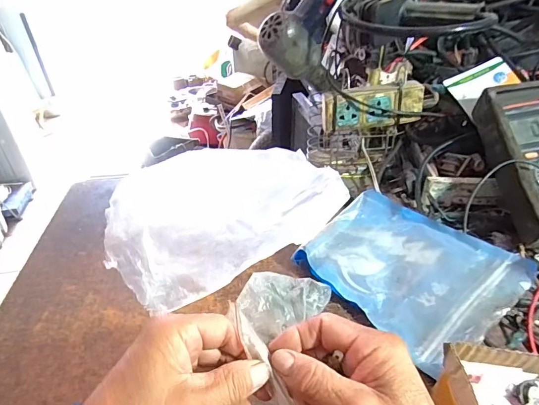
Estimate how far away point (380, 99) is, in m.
0.529
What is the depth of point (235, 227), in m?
0.421
